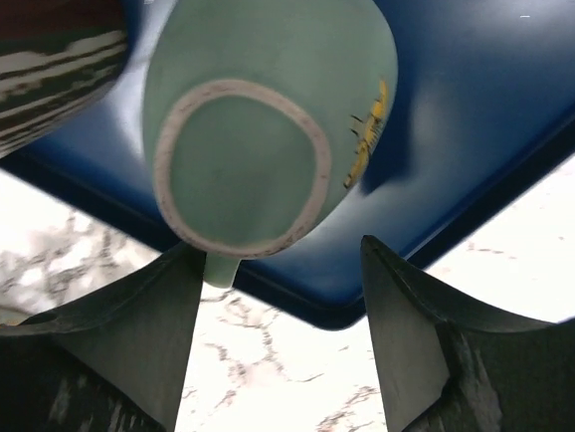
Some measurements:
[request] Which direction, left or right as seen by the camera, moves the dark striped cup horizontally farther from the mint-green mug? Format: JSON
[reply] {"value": "left"}
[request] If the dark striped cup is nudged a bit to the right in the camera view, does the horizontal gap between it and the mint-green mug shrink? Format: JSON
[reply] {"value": "yes"}
